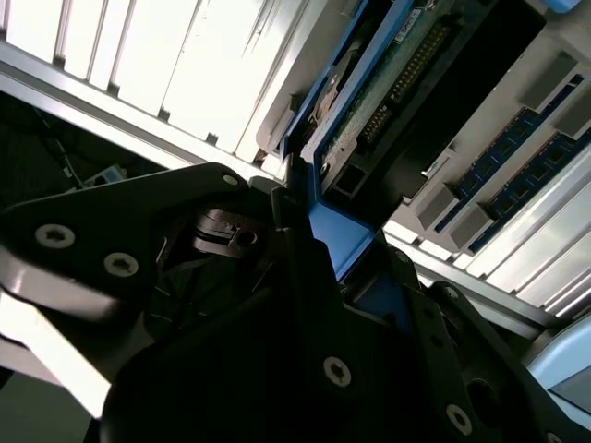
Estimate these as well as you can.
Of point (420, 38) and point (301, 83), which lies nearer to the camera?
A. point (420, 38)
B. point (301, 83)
A
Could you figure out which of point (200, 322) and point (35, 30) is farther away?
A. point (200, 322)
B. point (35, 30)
B
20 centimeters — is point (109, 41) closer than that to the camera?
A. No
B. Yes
A
